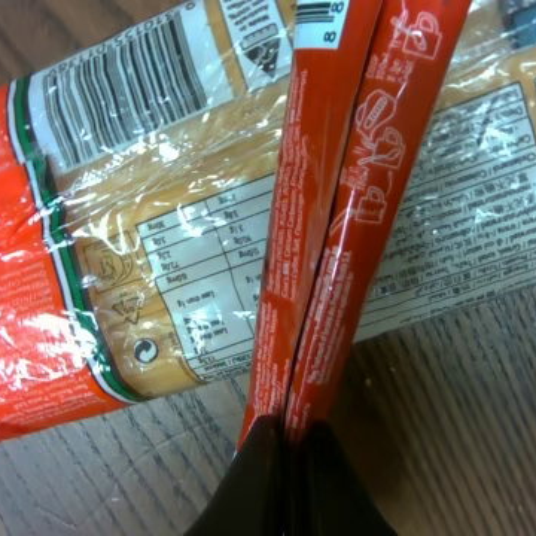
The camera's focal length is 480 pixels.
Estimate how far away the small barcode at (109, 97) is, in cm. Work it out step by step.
Physical size ~ 3.4 cm
Edges: (49, 125), (191, 59)
Size in the image = sqrt((191 - 49)**2 + (125 - 59)**2) = 157 px
Depth = focal length * physical size / size in the image = 480 * 3.4 / 157 = 10.4 cm
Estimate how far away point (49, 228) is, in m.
0.104
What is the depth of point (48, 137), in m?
0.104
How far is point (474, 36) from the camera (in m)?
0.086
